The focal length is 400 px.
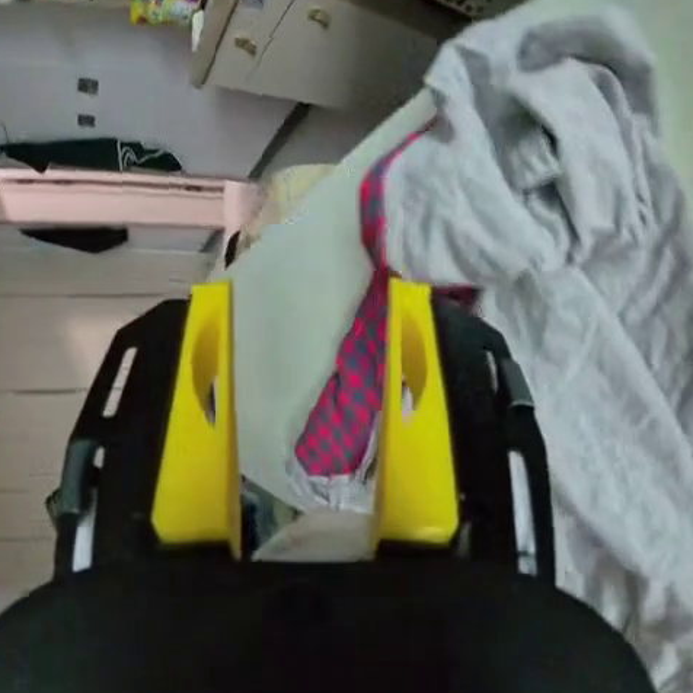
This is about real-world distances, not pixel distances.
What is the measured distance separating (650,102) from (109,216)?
3.235 meters

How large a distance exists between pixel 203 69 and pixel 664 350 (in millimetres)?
1157

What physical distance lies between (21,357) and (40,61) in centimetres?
248.6

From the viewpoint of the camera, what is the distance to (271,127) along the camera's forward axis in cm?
188.8

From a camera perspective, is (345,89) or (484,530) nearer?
(484,530)

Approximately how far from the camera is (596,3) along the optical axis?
142 millimetres

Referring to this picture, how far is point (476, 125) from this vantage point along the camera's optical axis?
0.226m

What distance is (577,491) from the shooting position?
208 mm

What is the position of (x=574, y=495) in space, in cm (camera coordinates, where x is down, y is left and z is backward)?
(8.9, -13.1, -21.0)

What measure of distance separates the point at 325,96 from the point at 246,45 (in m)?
0.325

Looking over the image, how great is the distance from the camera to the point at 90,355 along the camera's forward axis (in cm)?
298.0

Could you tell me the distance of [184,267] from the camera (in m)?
3.412

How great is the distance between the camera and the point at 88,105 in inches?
55.15

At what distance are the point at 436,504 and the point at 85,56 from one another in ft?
6.216

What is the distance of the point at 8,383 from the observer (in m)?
2.598

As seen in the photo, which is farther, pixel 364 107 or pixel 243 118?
pixel 243 118

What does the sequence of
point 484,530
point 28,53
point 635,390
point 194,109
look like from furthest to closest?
point 194,109 → point 28,53 → point 635,390 → point 484,530

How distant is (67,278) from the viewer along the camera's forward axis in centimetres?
287.0

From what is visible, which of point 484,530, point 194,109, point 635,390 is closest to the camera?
point 484,530

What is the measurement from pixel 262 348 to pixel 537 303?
1.430ft

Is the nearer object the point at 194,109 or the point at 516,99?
the point at 516,99

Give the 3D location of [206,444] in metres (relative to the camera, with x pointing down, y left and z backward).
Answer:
(0.019, 0.026, -0.072)

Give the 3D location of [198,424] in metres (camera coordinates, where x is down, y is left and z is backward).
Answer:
(0.015, 0.028, -0.074)
